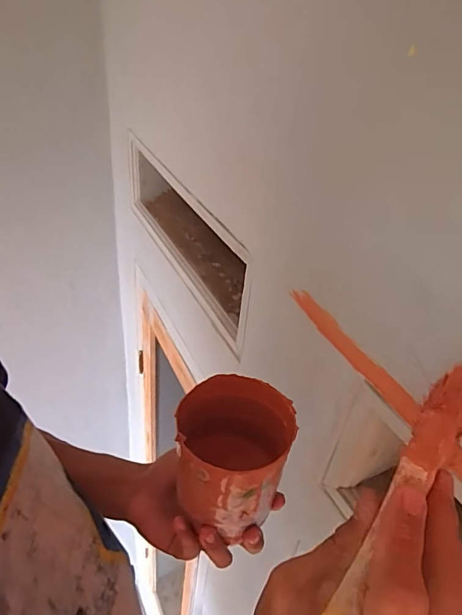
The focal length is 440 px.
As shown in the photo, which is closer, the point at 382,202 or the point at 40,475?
the point at 40,475

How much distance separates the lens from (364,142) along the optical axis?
0.585 metres

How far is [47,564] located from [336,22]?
0.713 metres

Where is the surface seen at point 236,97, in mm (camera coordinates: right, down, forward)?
(12, -432, 906)

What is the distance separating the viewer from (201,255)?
722 mm

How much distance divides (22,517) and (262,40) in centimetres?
79.0

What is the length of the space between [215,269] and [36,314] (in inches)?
22.63

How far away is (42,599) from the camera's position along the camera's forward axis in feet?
0.886

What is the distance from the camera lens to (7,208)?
92.2 cm

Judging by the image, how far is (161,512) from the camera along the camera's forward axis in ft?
1.344

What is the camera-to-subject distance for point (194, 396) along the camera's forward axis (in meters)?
0.345

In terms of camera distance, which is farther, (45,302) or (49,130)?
(45,302)

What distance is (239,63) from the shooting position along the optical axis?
83.0 centimetres

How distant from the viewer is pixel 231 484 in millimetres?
305

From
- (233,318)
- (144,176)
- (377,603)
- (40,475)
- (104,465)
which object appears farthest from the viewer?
(144,176)

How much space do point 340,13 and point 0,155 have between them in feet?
2.224

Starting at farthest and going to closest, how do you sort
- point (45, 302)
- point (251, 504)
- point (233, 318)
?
point (45, 302), point (233, 318), point (251, 504)

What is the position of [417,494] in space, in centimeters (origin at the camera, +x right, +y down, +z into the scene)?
(7.8, 7.8, 18.4)

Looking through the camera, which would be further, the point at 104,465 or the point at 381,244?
the point at 381,244

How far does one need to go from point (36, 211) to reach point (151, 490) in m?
0.732

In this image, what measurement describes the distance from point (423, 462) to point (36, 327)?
40.58 inches

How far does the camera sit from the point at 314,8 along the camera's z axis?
0.659 metres

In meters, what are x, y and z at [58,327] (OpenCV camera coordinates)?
(-0.424, 0.050, 1.081)
